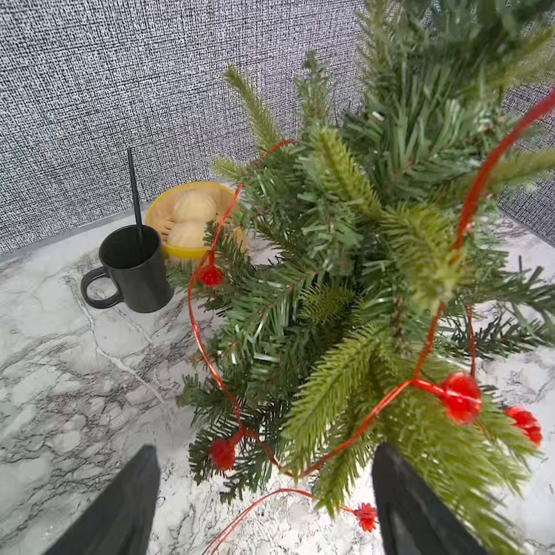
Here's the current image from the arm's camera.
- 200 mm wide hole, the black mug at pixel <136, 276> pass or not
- Yes.
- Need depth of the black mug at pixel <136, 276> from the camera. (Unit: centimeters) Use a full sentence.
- The estimated depth of the black mug at pixel <136, 276> from the camera is 40.2 cm.
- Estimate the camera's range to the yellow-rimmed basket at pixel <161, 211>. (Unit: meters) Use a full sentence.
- Seen from the camera, the yellow-rimmed basket at pixel <161, 211> lies at a depth of 0.523 m.
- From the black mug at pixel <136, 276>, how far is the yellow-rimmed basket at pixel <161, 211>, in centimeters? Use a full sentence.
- As the crow flies, the black mug at pixel <136, 276> to the yellow-rimmed basket at pixel <161, 211> is 16.1 cm.
